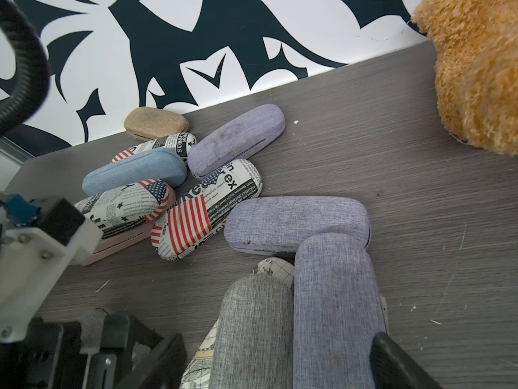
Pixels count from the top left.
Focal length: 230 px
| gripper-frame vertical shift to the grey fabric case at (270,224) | Down by 33 mm. |
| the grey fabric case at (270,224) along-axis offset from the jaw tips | 147 mm. |
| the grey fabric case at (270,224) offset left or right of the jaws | Left by 12 mm. |
